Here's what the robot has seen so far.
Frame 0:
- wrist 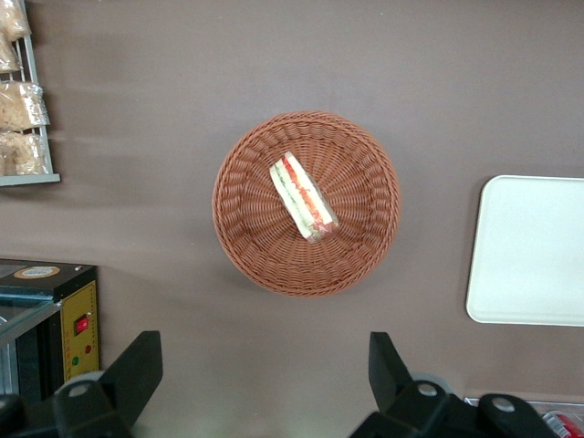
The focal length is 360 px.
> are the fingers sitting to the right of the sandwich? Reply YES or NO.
NO.
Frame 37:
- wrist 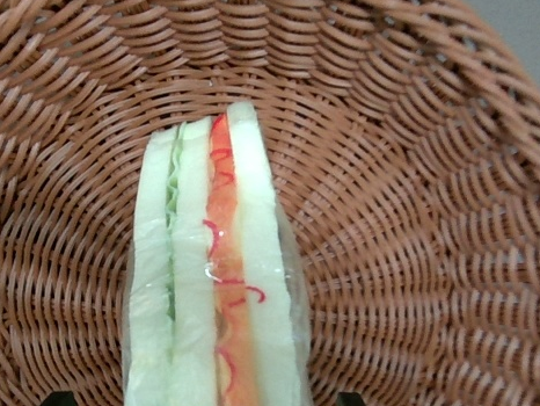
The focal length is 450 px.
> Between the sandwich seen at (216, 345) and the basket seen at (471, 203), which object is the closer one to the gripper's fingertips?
The sandwich.
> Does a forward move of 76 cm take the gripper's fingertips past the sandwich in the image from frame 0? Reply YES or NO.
YES.
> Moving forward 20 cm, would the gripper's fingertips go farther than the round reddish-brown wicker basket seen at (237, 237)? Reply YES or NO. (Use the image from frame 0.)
NO.
